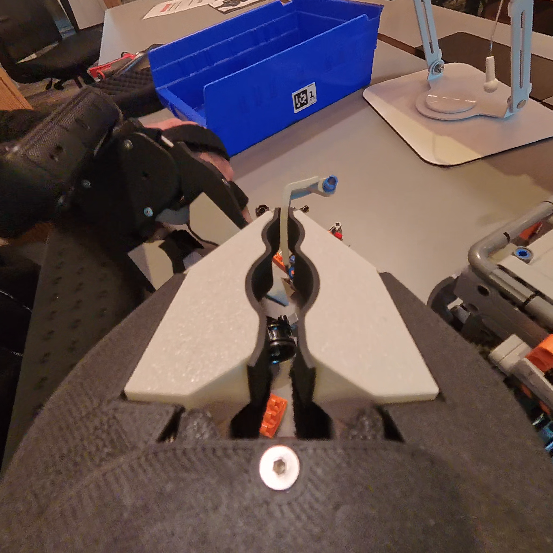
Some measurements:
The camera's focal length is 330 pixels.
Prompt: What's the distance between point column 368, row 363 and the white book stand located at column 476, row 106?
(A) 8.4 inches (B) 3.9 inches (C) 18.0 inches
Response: (C)

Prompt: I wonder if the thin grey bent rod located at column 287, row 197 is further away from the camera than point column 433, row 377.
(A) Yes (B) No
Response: (A)

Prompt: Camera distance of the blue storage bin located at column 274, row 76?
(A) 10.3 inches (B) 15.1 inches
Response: (B)

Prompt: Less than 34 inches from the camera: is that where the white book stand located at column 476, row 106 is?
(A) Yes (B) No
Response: (A)

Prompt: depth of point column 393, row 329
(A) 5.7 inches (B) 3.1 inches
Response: (B)

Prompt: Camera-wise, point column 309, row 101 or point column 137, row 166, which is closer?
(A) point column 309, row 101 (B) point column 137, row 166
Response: (B)

